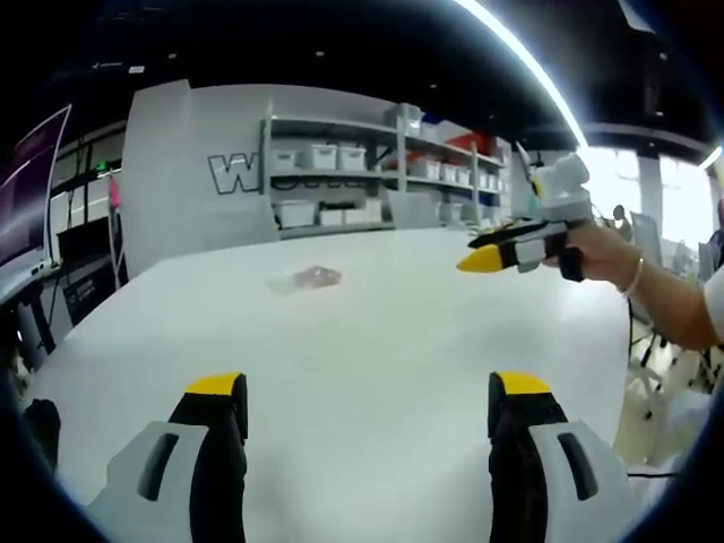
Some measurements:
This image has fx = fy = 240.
Tell me the distance between the camera and the surface at (476, 324). 0.28 m
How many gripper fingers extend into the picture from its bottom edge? Two fingers
How far are the white table at (373, 339) and the surface at (402, 181) from each other? 2.51 m
Would you say the white table at (373, 339) lies more than 0.2 m from where the camera is? yes
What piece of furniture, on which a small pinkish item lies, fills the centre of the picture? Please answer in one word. Table
camera to the surface at (313, 114) distance pls 2.33 m
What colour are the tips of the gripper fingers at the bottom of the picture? Yellow
